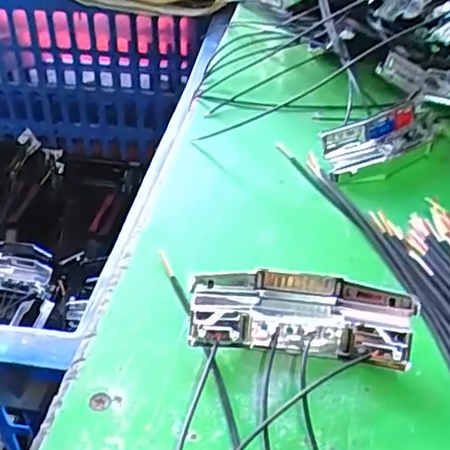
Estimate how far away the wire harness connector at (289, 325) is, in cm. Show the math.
Edges: (190, 301), (412, 328)
Physical size ≈ 10.3 cm
Apparent size = √((412 - 190)² + (328 - 301)²) = 224 px
Focal length ≈ 610 px
Depth = focal length · physical size / apparent size = 610 · 10.3 / 224 = 28.0 cm
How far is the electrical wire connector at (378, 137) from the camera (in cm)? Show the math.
Edges: (323, 159), (437, 119)
Physical size ≈ 7.5 cm
Apparent size = √((437 - 323)² + (159 - 119)²) = 121 px
Depth = focal length · physical size / apparent size = 610 · 7.5 / 121 = 37.8 cm
